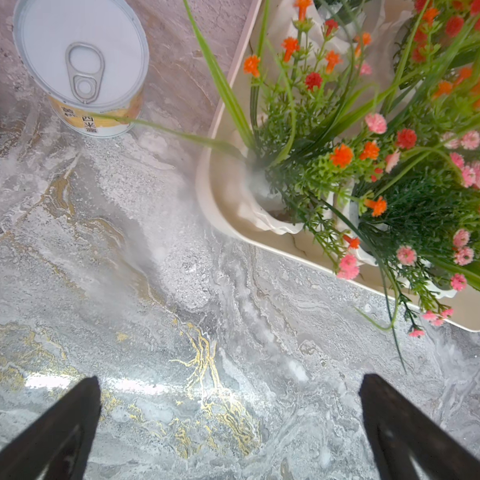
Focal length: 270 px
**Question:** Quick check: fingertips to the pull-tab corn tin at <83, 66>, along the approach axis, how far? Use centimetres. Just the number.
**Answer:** 13.2

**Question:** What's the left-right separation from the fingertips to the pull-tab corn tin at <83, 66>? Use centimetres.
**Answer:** 9.2 to the left

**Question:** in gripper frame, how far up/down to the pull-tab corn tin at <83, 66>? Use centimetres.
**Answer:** 10.0 up

